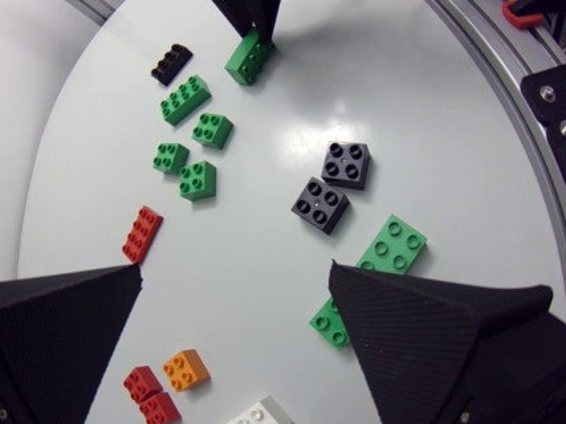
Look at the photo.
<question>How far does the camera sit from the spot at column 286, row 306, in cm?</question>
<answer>23.2</answer>
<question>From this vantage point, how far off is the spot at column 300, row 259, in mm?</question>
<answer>239</answer>
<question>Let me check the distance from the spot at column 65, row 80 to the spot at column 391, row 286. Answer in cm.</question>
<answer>107.8</answer>
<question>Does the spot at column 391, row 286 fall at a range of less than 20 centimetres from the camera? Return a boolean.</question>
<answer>True</answer>
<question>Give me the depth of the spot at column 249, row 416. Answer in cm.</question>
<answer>19.4</answer>
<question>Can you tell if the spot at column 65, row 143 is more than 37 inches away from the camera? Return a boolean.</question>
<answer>False</answer>
